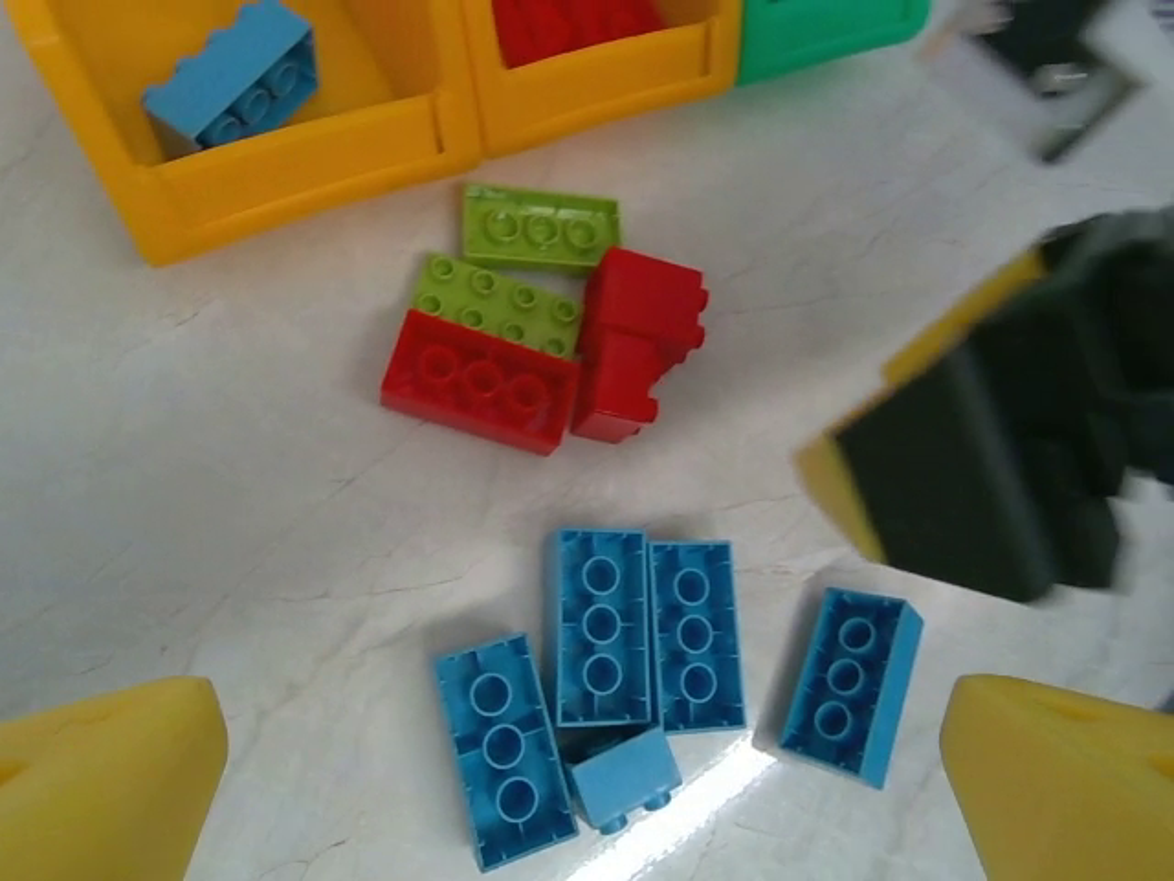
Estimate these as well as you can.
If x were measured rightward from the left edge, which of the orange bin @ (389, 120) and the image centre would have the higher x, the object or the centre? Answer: the centre
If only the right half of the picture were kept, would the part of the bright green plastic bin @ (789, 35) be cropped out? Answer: no
